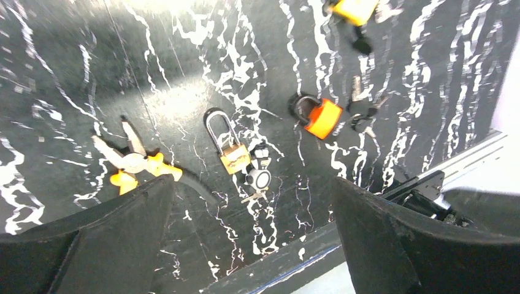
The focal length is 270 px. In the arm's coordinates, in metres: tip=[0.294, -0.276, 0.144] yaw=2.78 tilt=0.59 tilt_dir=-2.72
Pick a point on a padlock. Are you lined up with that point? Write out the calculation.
Padlock: at (235, 157)
Going straight down, the gripper lands at: (193, 109)
Gap right in the image ≈ 0.040 m
Gap up in the image ≈ -0.061 m
Image right, in the arm's axes = (cos(yaw), sin(yaw)) = (cos(2.78), sin(2.78)) = (-0.935, 0.354)
Image up, in the arm's axes = (-sin(yaw), cos(yaw)) = (-0.354, -0.935)
Move = gap right · image right + gap up · image up = 0.040 · (-0.935, 0.354) + (-0.061) · (-0.354, -0.935) = (-0.016, 0.071) m
Goal = tip + move = (0.294, -0.276) + (-0.016, 0.071) = (0.278, -0.205) m
Distance to move = √((-0.016)² + 0.071²) = 0.073 m
Lined up (within 0.02 m)? 0.073 ≥ 0.02, so no
